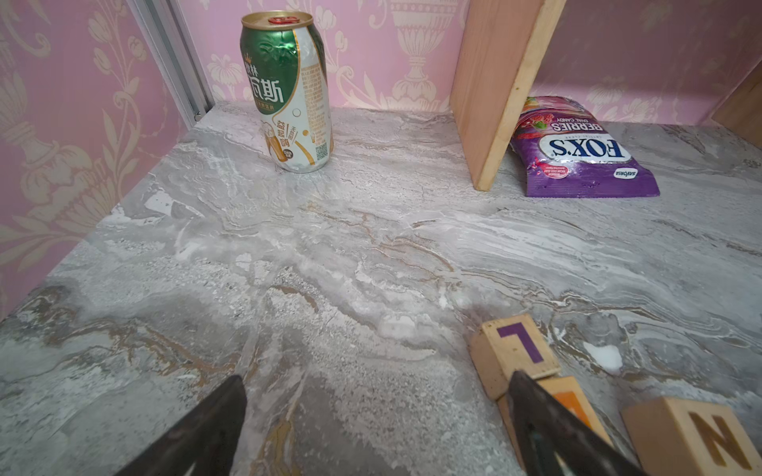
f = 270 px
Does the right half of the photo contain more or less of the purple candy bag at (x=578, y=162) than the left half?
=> More
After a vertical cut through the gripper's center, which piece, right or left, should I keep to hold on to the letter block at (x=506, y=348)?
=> Right
